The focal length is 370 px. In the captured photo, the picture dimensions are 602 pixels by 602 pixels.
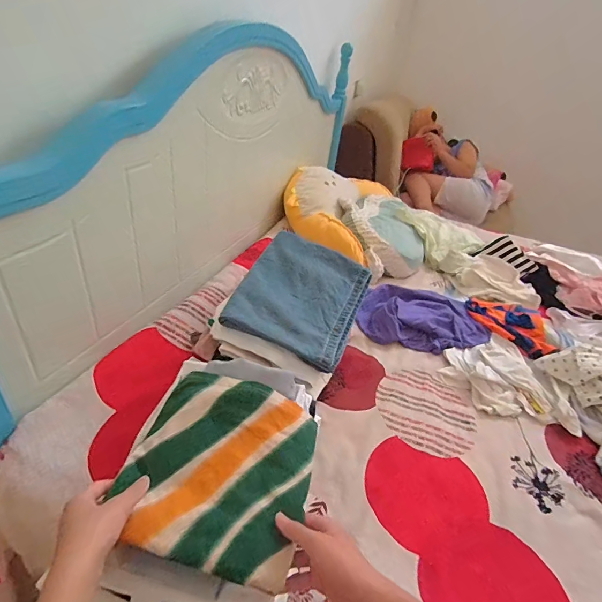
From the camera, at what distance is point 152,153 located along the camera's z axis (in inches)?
29.26

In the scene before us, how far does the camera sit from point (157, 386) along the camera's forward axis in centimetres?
76.3

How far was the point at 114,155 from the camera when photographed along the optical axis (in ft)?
2.23

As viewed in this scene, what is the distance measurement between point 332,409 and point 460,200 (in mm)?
1838

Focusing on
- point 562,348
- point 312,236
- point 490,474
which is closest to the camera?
point 490,474

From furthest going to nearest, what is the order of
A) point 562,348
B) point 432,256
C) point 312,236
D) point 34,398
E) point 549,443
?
point 432,256 > point 312,236 > point 562,348 > point 549,443 > point 34,398

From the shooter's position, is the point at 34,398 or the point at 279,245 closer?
the point at 34,398

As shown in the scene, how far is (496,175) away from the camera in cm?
246.3

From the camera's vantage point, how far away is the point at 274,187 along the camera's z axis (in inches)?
53.34

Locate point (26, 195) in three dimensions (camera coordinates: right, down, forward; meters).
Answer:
(-0.406, -0.157, 0.555)

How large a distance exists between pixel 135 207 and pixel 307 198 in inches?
29.28

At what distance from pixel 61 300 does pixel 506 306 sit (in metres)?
1.18

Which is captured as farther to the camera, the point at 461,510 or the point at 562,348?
the point at 562,348

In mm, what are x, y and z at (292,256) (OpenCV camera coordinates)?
(-21, -105, 881)

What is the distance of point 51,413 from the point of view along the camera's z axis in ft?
2.10

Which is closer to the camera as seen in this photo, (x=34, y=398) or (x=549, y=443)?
(x=34, y=398)

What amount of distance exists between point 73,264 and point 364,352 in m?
0.69

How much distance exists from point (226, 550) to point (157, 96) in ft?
2.47

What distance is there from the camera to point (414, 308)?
111.3 cm

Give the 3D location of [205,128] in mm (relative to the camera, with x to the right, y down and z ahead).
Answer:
(-223, -402, 876)

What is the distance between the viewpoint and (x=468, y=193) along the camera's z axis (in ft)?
7.08

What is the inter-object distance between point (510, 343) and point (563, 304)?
1.415ft

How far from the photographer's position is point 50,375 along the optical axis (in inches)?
26.60
